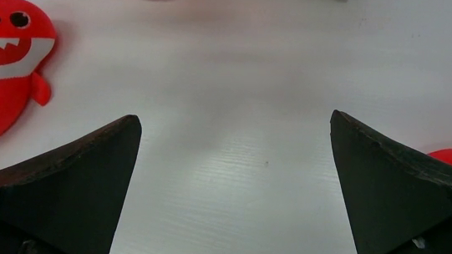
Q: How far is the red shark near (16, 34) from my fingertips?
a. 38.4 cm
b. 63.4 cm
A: a
